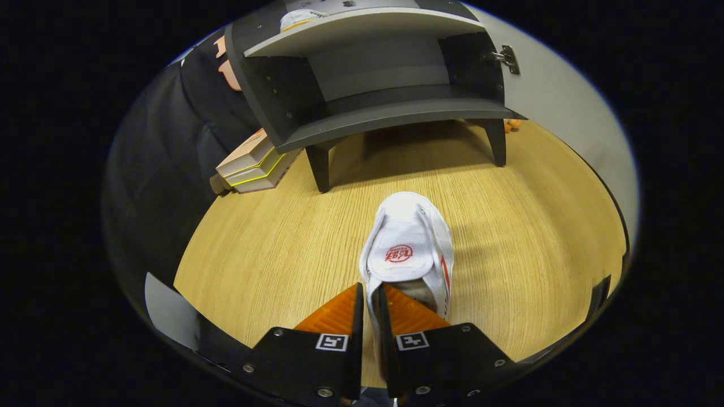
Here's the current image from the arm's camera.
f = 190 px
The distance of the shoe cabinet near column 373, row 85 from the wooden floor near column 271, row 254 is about 19 in.
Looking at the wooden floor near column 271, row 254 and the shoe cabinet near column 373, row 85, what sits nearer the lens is the wooden floor.
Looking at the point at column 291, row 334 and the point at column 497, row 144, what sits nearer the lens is the point at column 291, row 334.
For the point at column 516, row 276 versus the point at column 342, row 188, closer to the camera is the point at column 516, row 276.
